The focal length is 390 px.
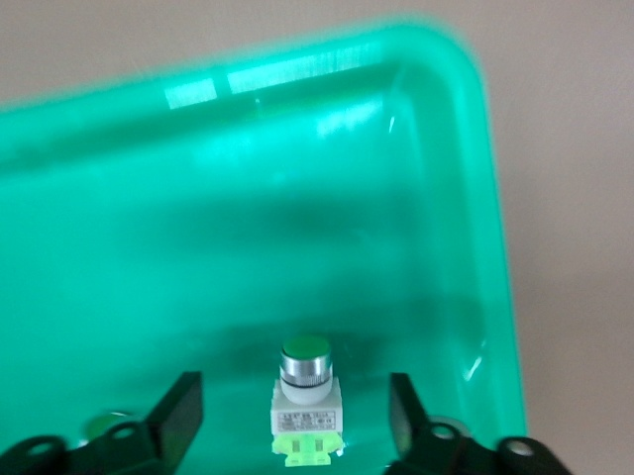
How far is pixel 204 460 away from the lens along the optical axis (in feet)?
0.751

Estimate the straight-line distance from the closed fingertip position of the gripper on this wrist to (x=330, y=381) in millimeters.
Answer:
33

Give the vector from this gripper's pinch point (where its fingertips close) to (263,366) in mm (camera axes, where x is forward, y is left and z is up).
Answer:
(54, 22, -9)

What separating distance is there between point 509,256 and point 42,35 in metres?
0.259

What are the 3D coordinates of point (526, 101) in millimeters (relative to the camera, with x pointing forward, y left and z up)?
(195, -105, 72)

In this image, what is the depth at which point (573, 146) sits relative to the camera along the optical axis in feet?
0.659

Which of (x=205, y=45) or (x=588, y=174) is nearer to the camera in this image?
(x=205, y=45)

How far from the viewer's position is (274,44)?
0.183 m

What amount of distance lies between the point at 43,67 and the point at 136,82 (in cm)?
5.8

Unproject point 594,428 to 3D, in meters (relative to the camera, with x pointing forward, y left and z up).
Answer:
(0.240, -0.173, -0.118)

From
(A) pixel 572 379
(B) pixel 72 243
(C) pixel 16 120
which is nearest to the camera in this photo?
(C) pixel 16 120

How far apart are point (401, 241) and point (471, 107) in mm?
74

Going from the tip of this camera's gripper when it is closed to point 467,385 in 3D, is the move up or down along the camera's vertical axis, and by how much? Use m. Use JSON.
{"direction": "down", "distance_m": 0.022}

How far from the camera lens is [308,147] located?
7.65 inches

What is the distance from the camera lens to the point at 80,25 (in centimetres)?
17.7

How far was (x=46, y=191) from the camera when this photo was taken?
191 mm

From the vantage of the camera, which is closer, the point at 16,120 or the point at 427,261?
the point at 16,120

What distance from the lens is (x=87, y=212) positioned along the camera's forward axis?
0.639 feet

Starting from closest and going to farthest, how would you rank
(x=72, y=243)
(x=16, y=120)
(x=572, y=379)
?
(x=16, y=120) → (x=72, y=243) → (x=572, y=379)

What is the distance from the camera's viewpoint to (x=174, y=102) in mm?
170

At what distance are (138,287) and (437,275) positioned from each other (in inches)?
6.41

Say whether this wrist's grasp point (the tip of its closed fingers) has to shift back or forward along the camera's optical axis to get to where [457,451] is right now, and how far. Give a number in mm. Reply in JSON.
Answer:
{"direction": "back", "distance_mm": 60}

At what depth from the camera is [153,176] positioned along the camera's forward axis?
0.633ft

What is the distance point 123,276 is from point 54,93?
9.5cm

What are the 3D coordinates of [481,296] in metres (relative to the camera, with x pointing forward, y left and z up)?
(0.194, -0.082, -0.028)

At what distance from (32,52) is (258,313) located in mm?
166
